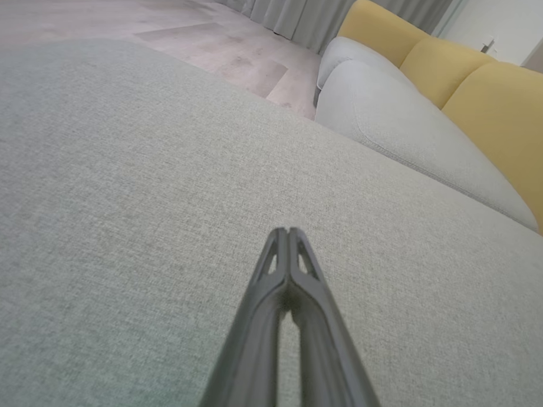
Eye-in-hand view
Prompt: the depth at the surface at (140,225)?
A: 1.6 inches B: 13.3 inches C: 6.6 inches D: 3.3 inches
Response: C

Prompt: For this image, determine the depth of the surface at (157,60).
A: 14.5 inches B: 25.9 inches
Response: A

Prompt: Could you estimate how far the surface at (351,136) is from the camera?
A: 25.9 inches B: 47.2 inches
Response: A

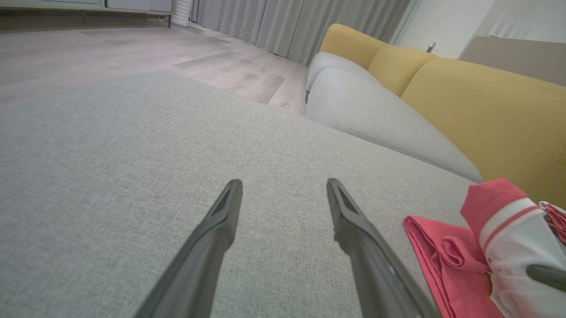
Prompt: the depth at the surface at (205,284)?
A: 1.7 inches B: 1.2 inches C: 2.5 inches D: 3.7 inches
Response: C

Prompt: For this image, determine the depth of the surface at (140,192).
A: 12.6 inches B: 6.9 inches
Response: B

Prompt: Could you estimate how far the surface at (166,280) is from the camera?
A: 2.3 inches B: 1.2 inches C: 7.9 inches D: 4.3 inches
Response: A

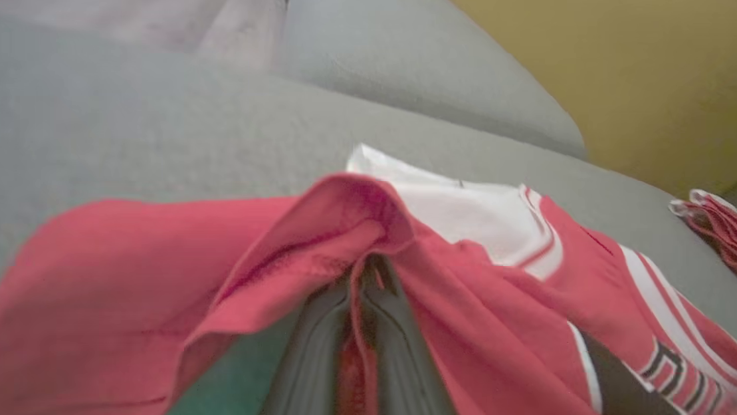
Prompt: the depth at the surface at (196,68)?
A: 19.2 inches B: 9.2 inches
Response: B

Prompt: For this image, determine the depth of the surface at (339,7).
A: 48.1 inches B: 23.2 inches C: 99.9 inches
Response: B

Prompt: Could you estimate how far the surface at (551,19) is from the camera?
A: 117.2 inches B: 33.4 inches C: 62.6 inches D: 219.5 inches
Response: B

